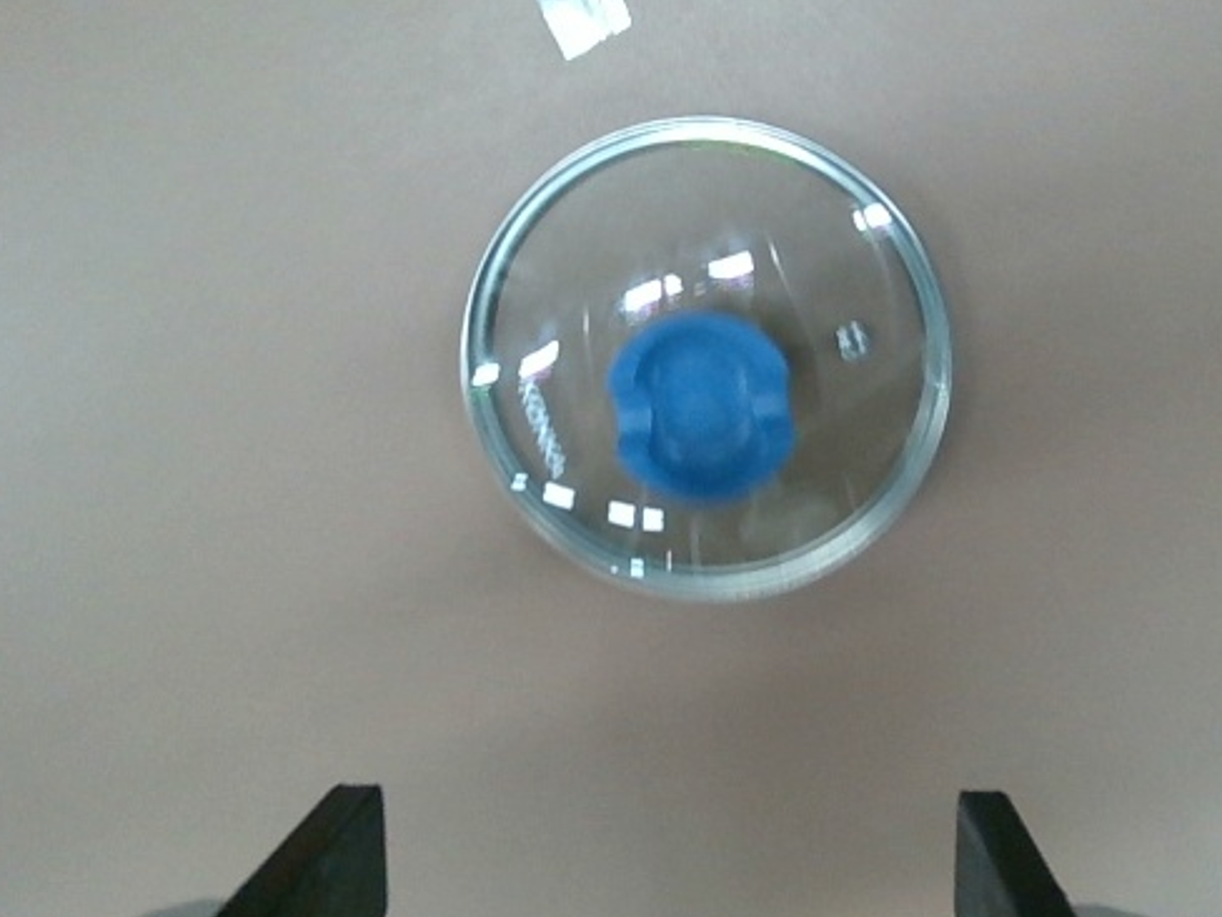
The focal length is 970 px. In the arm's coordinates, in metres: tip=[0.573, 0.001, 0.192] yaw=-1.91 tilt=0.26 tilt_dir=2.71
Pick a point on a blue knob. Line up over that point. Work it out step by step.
Blue knob: at (697, 404)
Where the gripper would land: (714, 475)
Offset right in the image: about -0.005 m
Offset up in the image: about 0.023 m
Image right, in the arm's axes = (cos(yaw), sin(yaw)) = (cos(-1.91), sin(-1.91)) = (-0.333, -0.943)
Image up, in the arm's axes = (-sin(yaw), cos(yaw)) = (0.943, -0.333)
Move = offset right * image right + offset up * image up = -0.005 * (-0.333, -0.943) + 0.023 * (0.943, -0.333) = (0.023, -0.003) m
New position = tip + move = (0.573, 0.001) + (0.023, -0.003) = (0.596, -0.002) m
Length of the move = sqrt(0.023^2 + (-0.003)^2) = 0.023 m
Lined up before the move (within 0.02 m)? 0.023 >= 0.02, so no
